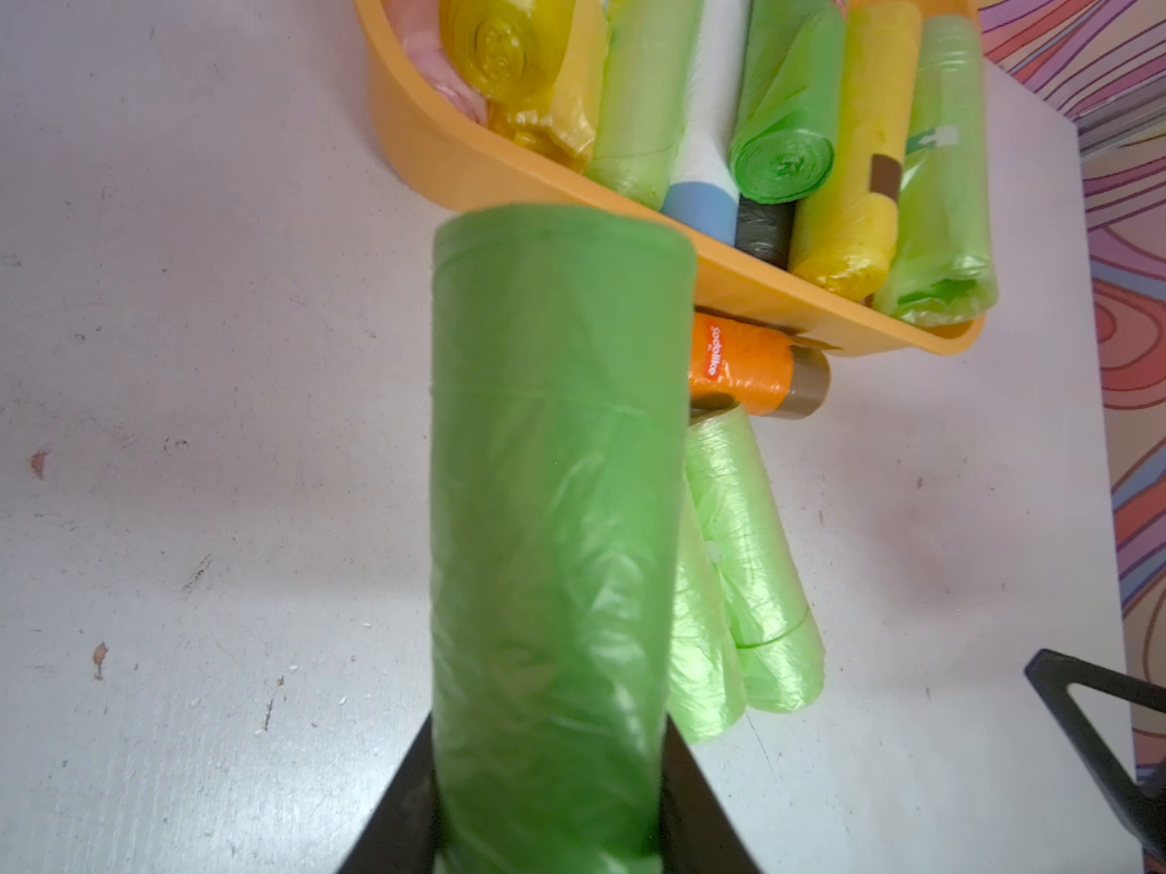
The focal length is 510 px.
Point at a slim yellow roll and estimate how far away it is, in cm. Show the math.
Position in the image: (505, 39)
Edge pixels: (447, 52), (564, 52)
Apparent size = 564 − 447 = 117 px
Actual size ≈ 4.0 cm
Depth = focal length × actual size ÷ apparent size = 510 × 4.0 ÷ 117 = 17.4 cm
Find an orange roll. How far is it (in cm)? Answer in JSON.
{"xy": [751, 367], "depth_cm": 24.6}
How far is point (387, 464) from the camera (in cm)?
21.0
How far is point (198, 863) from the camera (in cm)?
17.2
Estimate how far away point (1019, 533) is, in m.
0.415
